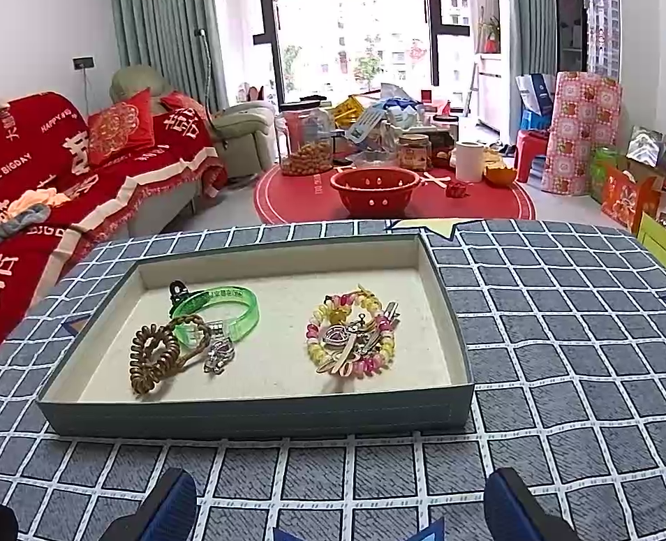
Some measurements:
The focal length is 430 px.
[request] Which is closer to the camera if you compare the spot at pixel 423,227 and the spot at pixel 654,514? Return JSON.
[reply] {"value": "spot at pixel 654,514"}
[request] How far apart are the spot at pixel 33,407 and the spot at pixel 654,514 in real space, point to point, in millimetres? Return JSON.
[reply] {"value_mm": 456}
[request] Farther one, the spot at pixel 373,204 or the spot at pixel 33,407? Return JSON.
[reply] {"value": "spot at pixel 373,204"}
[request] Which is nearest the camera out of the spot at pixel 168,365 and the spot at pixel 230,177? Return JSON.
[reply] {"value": "spot at pixel 168,365"}
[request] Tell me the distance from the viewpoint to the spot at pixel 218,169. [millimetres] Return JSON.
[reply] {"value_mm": 2392}
